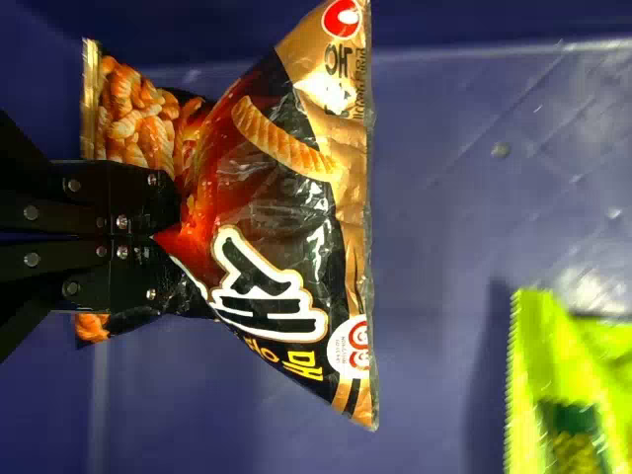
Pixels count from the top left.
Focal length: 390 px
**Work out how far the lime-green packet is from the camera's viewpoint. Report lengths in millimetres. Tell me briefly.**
About 163mm from the camera.

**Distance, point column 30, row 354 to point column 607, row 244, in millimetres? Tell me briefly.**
It comes to 302mm.

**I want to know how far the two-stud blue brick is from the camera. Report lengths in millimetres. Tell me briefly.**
I don't see any two-stud blue brick in this image.

